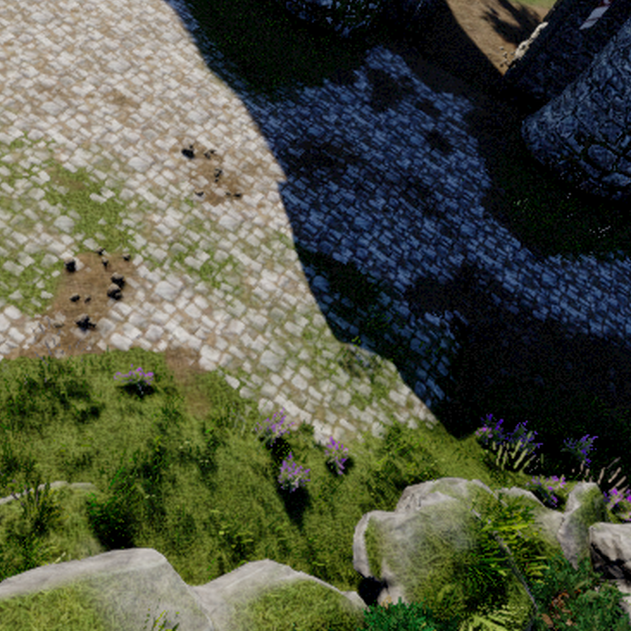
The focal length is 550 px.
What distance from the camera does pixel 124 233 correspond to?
40.2 ft

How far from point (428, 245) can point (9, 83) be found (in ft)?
39.9

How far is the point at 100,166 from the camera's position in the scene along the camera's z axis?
1307 centimetres

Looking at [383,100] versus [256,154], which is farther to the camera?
[383,100]

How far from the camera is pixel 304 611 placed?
7269mm

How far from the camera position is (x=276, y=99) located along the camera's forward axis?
17.8 meters

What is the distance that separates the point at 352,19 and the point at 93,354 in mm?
17159

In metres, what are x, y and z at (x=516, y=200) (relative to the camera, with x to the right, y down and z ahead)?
(6.43, -3.77, 19.80)

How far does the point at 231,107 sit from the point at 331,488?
11.5 m

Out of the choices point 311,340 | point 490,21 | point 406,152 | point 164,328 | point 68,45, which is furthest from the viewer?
point 490,21

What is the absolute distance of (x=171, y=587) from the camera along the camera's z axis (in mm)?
6140

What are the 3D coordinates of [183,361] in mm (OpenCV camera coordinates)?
(-2767, 951, 11061)

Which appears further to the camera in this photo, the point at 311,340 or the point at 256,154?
the point at 256,154

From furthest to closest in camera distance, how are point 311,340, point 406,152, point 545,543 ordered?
point 406,152 > point 311,340 > point 545,543

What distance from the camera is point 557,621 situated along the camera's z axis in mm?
8643

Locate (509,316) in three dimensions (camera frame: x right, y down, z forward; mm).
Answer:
(5175, 56, 16362)

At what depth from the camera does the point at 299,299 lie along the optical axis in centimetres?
1322

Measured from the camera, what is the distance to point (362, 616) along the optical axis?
25.7ft

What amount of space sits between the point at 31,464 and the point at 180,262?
219 inches

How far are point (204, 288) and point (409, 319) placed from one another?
5.22 m

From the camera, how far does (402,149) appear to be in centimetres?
1899

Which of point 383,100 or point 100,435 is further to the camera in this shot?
point 383,100

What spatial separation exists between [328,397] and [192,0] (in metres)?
15.4
